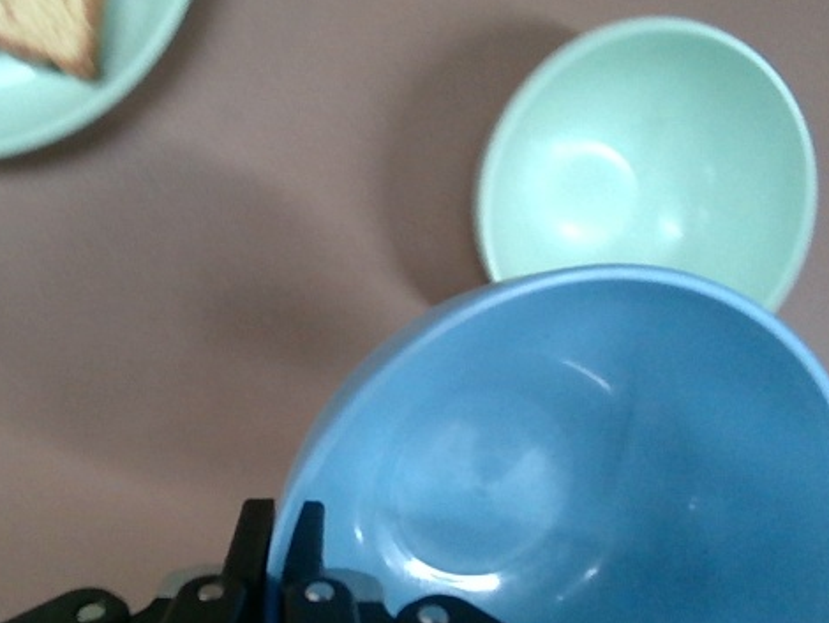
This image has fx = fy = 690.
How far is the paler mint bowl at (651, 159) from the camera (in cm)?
27.2
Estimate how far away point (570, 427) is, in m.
0.178
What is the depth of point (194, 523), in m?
0.311
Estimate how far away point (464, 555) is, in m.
0.186
